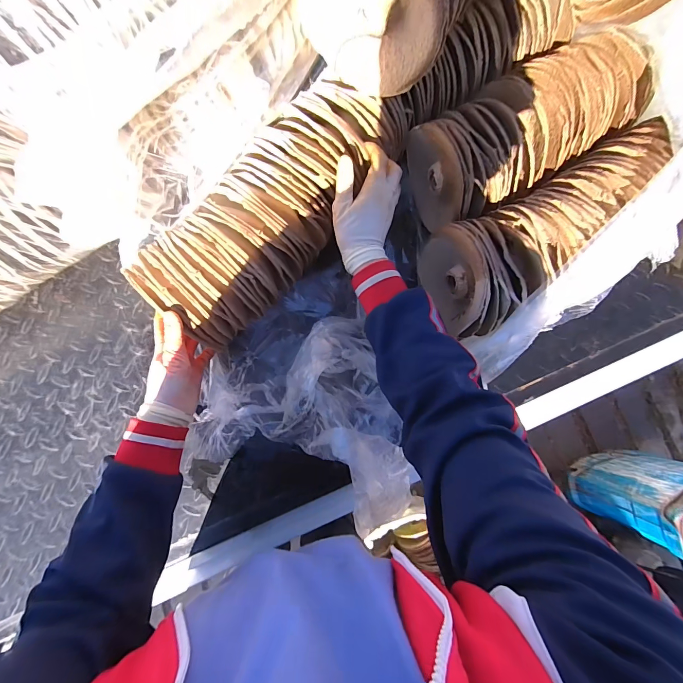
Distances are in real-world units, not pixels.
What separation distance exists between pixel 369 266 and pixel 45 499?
0.581m

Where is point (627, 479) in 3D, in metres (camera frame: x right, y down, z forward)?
(0.888, 0.427, 1.057)

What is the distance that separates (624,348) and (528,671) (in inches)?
22.79

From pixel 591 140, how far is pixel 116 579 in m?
0.784

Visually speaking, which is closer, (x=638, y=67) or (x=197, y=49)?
(x=197, y=49)

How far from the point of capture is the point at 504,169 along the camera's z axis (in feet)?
1.487

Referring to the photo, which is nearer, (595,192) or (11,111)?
(11,111)

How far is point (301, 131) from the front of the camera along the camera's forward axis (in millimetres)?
441

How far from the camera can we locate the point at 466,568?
0.233 metres

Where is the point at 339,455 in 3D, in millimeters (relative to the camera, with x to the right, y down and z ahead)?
(-3, 140, 417)

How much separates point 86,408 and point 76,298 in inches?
7.04

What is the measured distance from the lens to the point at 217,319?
1.392 ft

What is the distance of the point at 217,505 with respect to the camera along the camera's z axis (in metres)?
0.509

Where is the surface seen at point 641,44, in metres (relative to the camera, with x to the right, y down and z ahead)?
(0.419, -0.415, 0.476)

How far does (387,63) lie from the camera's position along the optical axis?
410 millimetres

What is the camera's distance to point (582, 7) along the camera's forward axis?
506 millimetres

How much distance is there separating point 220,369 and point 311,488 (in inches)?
9.16

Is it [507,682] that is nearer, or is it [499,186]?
[507,682]

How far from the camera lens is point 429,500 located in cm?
30.7

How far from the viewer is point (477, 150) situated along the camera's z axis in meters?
0.445

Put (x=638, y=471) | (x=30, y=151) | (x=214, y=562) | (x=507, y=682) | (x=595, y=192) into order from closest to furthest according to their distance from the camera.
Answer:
1. (x=507, y=682)
2. (x=30, y=151)
3. (x=595, y=192)
4. (x=214, y=562)
5. (x=638, y=471)

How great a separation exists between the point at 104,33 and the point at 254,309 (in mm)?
293

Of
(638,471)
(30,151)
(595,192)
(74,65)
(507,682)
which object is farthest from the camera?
(638,471)
